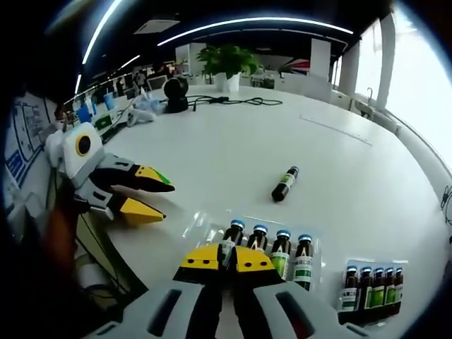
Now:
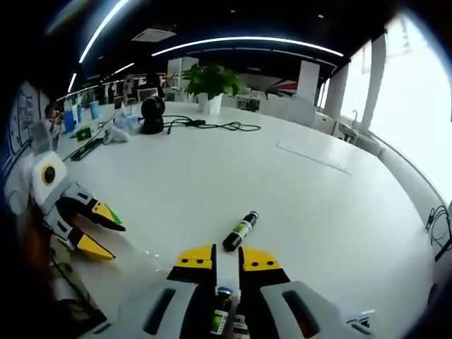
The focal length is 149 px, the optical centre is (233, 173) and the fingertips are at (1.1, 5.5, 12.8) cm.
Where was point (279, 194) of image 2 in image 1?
[311, 156]
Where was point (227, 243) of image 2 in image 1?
[276, 193]
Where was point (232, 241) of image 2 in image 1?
[281, 191]
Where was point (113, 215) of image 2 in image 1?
[160, 175]
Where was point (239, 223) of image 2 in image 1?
[284, 176]
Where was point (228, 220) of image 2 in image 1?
[269, 177]
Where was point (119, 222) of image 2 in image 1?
[167, 182]
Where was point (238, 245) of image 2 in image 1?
[285, 194]
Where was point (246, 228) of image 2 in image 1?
[291, 179]
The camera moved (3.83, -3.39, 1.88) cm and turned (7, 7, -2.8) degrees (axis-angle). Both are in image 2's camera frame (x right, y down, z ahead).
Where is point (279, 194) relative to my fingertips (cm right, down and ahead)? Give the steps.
Match in image 1: (311, 156)
Lens distortion: too large to triangulate
Depth by eye ≈ 27.5 cm
Right of the camera ≈ 8.9 cm
Down from the camera ≈ 4.0 cm
Offset = (right, down, depth) − fingertips = (8.9, 4.0, 27.5) − (1.1, 5.5, 12.8) = (7.8, -1.5, 14.7) cm
Between the fingers? no
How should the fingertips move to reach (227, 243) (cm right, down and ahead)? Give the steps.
Match in image 1: (276, 193)
Lens distortion: too large to triangulate
Depth by eye ≈ 16.6 cm
Right of the camera ≈ -0.7 cm
Down from the camera ≈ 8.4 cm
Offset = (right, down, depth) − fingertips = (-0.7, 8.4, 16.6) − (1.1, 5.5, 12.8) = (-1.8, 2.9, 3.8) cm
Between the fingers? no
